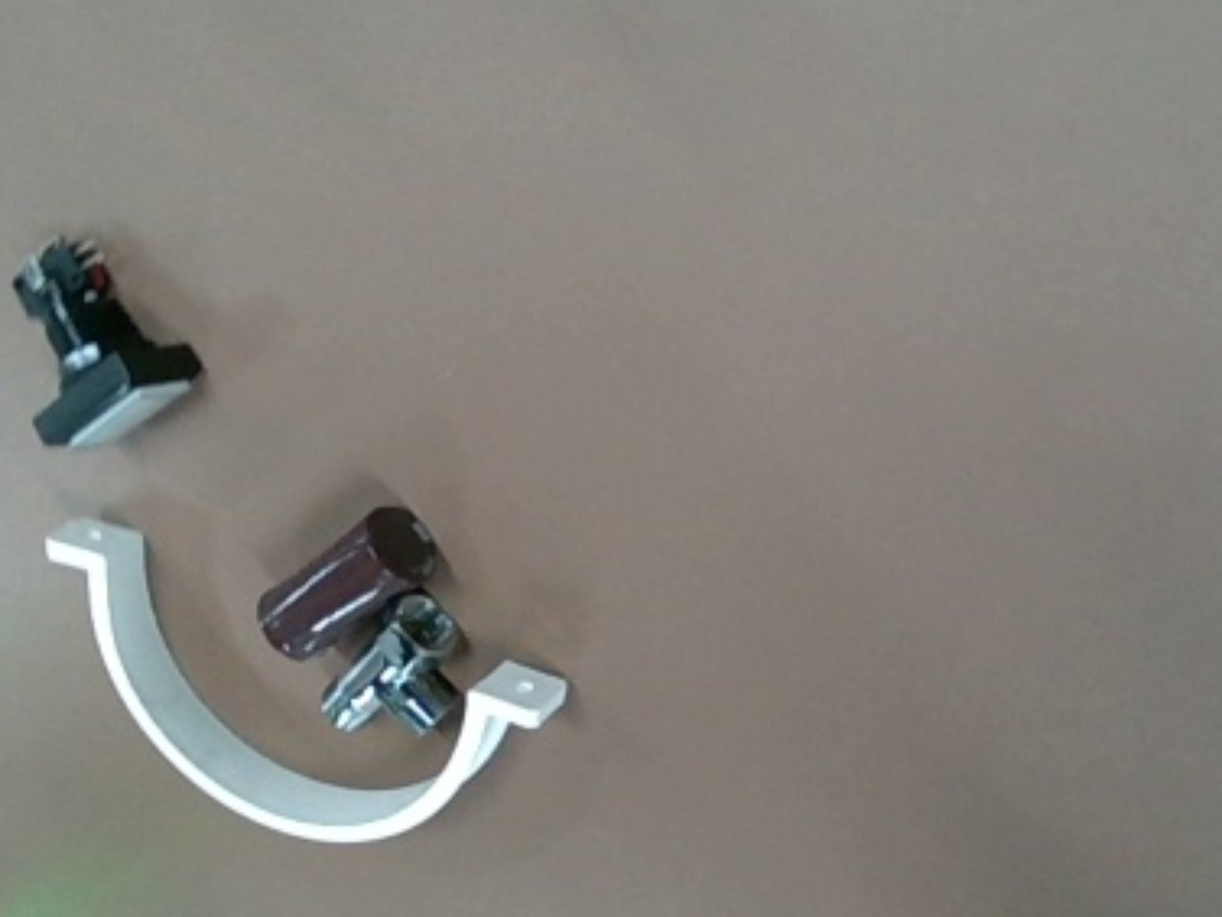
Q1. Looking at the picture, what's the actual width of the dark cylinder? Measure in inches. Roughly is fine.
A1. 1 inch

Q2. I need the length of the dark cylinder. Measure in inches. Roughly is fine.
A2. 3 inches

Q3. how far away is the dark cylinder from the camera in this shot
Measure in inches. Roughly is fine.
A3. 16 inches

